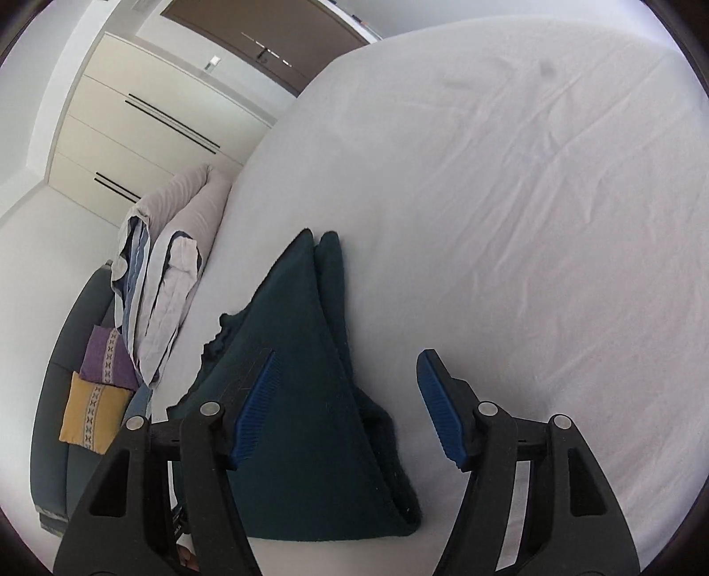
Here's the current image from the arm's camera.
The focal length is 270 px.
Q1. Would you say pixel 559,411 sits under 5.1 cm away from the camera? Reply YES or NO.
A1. NO.

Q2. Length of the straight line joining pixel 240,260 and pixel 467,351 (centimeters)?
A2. 41.2 cm.

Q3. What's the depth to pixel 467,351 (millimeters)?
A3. 123 mm.

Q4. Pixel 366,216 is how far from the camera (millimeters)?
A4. 227 mm.

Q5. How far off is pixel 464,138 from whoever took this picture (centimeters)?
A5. 17.9 cm.

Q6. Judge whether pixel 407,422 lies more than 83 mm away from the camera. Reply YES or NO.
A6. YES.

